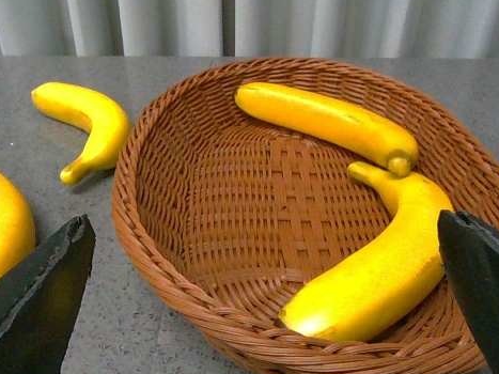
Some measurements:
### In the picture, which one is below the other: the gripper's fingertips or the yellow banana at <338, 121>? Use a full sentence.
In the picture, the gripper's fingertips are below the yellow banana at <338, 121>.

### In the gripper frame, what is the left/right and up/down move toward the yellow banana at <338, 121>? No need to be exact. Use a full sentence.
Aligning the claw with the yellow banana at <338, 121> in the tool frame takes 10cm right and 11cm down.

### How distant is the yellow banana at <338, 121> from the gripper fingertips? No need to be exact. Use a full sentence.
The yellow banana at <338, 121> is located 29cm from the end effector's fingertips.

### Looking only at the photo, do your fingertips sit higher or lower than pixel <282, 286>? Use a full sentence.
The fingertips are higher in the photo.

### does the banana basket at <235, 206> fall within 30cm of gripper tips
yes

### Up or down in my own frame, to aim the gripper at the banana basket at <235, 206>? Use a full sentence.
In the tool frame, the vertical direction toward the banana basket at <235, 206> is down.

